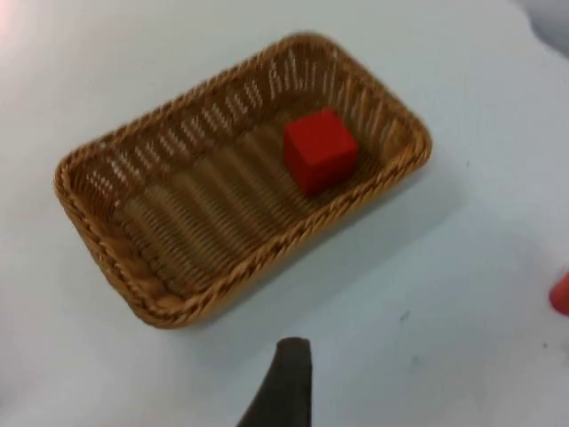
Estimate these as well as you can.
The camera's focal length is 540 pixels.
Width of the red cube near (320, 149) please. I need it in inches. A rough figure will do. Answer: about 3 inches
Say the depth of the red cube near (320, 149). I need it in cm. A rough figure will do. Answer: about 47 centimeters
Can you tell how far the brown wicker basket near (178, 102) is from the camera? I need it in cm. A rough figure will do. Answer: about 50 centimeters
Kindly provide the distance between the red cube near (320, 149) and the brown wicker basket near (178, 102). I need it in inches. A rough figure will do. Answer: about 6 inches
